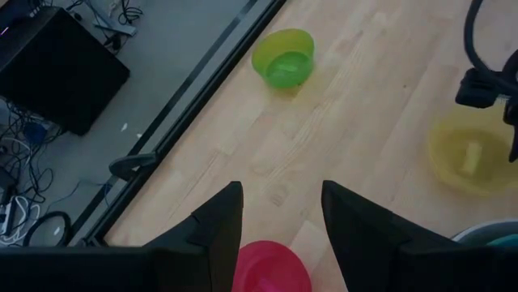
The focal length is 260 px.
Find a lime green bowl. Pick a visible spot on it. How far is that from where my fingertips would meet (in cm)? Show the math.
Where the fingertips would meet: at (285, 194), depth ≈ 11.0 cm
Lime green bowl: at (285, 51), depth ≈ 53.2 cm
Forward = object depth - fingertip depth = 53.2 - 11.0 = 42.2 cm
Right of the fingertips ≈ 3.9 cm
Down from the fingertips ≈ -21.6 cm
Straight-line distance = √(forward² + right² + down²) = √(42.2² + 3.9² + (-21.6)²) = 47.6 cm
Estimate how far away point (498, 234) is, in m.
0.25
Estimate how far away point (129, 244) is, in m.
0.46
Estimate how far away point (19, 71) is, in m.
1.50
